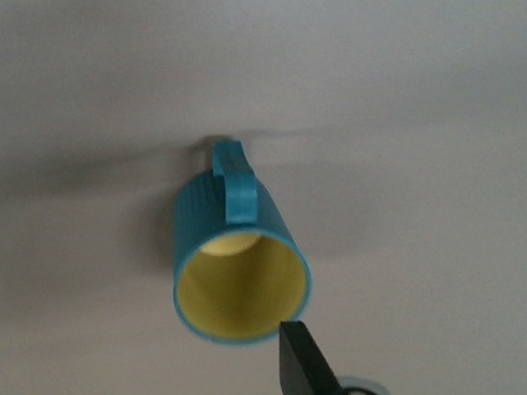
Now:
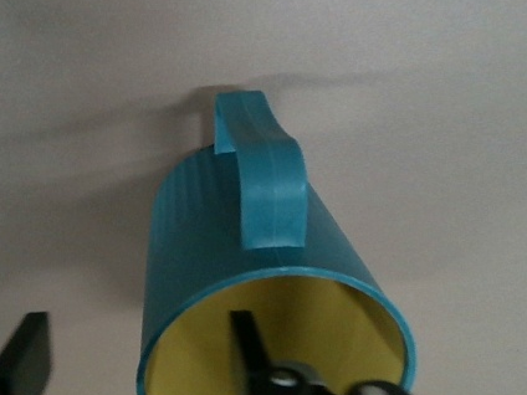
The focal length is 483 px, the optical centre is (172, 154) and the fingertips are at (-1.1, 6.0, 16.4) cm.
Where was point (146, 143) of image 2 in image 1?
[172, 167]
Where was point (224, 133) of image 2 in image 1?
[218, 164]
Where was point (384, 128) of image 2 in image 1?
[313, 161]
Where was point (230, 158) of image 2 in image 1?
[221, 177]
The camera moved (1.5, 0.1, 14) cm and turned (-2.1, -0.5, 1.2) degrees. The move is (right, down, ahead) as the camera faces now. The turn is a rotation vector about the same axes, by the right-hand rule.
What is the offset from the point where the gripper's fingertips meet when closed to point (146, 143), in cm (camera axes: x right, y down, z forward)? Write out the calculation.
Match in image 1: (172, 167)
Lens distortion: small, but there's too little parallax to triangulate reliably
Depth by eye ≈ 20.4 cm
Right of the camera = (x - centre x) * depth / focal length = (146 - 172) * 20.4 / 483 = -1.1 cm
Down from the camera = (y - centre y) * depth / focal length = (143 - 154) * 20.4 / 483 = -0.5 cm
From the fingertips = (right, down, depth) - fingertips = (-1.1, -0.5, 20.4) - (-1.1, 6.0, 16.4) = (0.0, -6.5, 4.0) cm
Between the fingers? no
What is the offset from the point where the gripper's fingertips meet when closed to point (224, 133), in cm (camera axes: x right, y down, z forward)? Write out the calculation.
Match in image 1: (218, 164)
Lens distortion: small, but there's too little parallax to triangulate reliably
Depth by eye ≈ 18.9 cm
Right of the camera = (x - centre x) * depth / focal length = (224 - 172) * 18.9 / 483 = 2.0 cm
Down from the camera = (y - centre y) * depth / focal length = (133 - 154) * 18.9 / 483 = -0.8 cm
From the fingertips = (right, down, depth) - fingertips = (2.0, -0.8, 18.9) - (-1.1, 6.0, 16.4) = (3.1, -6.8, 2.5) cm
Between the fingers? no
